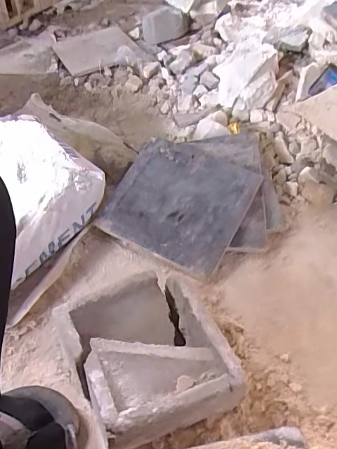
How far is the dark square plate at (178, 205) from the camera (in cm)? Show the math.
Edge pixels: (250, 134), (179, 269)
Physical size ≈ 30.3 cm
Size in the image = sqrt((250 - 179)^2 + (269 - 134)^2) = 153 px
Focal length ≈ 410 px
Depth = focal length * physical size / size in the image = 410 * 30.3 / 153 = 81.2 cm
